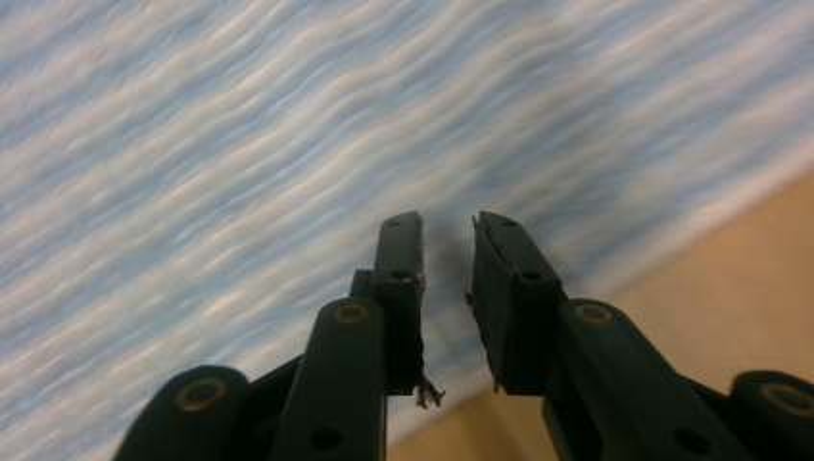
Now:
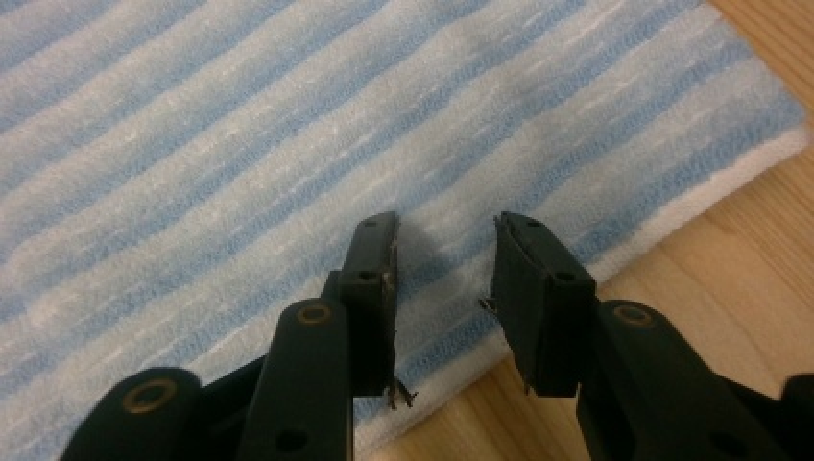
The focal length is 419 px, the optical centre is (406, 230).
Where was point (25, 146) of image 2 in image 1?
out of view
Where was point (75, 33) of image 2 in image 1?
out of view
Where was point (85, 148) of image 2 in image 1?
out of view
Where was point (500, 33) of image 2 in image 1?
out of view
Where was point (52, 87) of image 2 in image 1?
out of view
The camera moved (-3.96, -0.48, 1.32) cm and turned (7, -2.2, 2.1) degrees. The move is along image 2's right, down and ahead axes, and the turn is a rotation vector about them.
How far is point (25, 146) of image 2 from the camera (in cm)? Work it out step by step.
Same point in image 1: out of view, so can't triangulate
Estimated depth ≈ 13.2 cm
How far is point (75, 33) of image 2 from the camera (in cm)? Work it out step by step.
Same point in image 1: out of view, so can't triangulate
Estimated depth ≈ 14.1 cm
